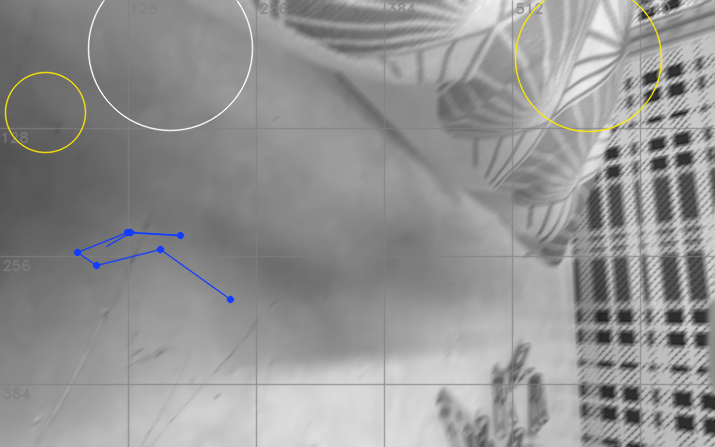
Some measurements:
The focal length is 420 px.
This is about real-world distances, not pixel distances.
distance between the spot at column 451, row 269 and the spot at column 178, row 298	8.8 inches.
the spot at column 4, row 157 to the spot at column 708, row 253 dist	29.3 inches.
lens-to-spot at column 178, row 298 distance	7.2 inches.
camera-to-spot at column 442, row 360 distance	12.6 inches.
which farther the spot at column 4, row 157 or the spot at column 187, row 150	The spot at column 187, row 150.
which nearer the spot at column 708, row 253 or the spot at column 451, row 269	The spot at column 451, row 269.
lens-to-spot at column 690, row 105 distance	23.4 inches.
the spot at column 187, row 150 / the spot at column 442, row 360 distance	9.1 inches.
